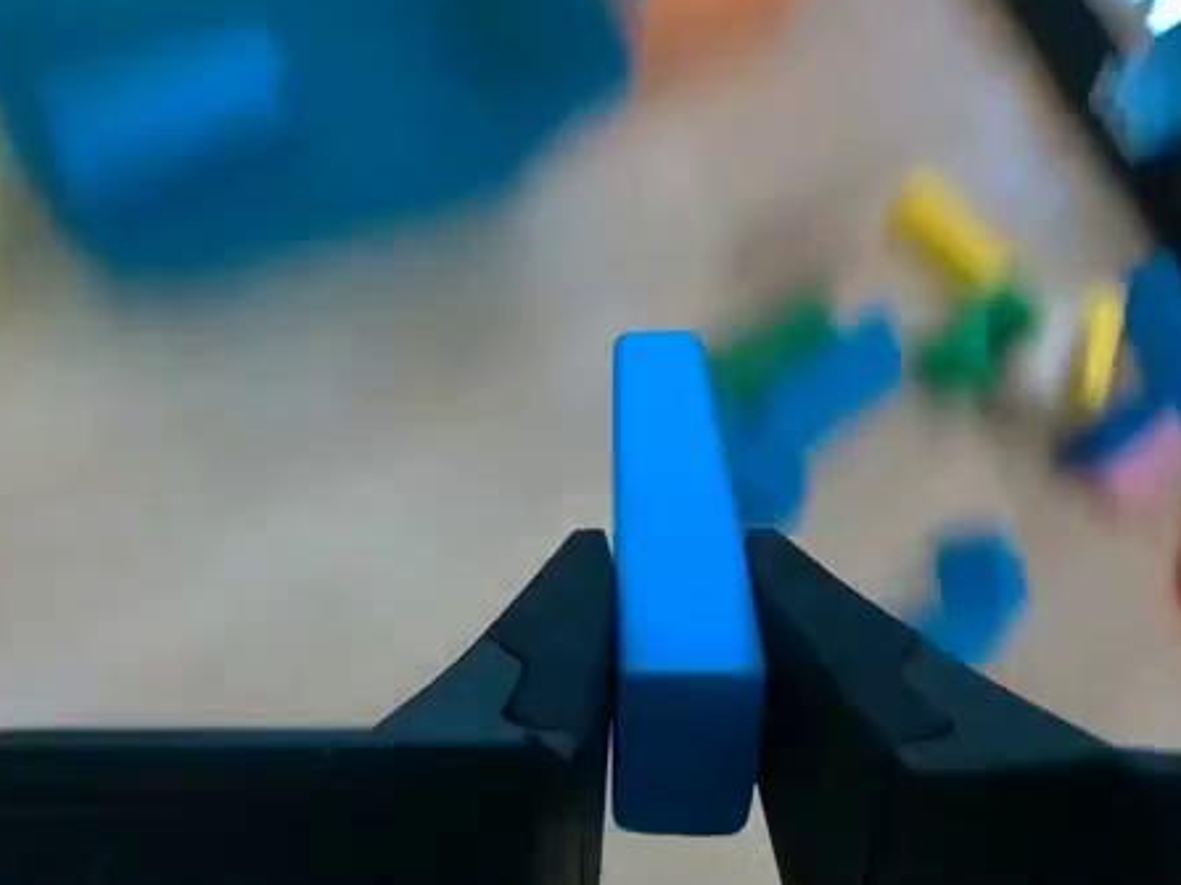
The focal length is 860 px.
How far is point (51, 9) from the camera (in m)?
0.268
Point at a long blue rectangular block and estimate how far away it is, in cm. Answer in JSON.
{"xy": [688, 661], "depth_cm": 7.8}
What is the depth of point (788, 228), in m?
0.385
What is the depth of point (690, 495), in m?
0.099
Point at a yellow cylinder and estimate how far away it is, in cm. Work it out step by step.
Position in the image: (936, 220)
Opposite edges: (904, 188), (1004, 282)
Span in pixels = sqrt((1004 - 904)**2 + (282 - 188)**2) = 137 px
Real span ~ 6.8 cm
Depth = focal length * real span / span in pixels = 860 * 6.8 / 137 = 42.7 cm
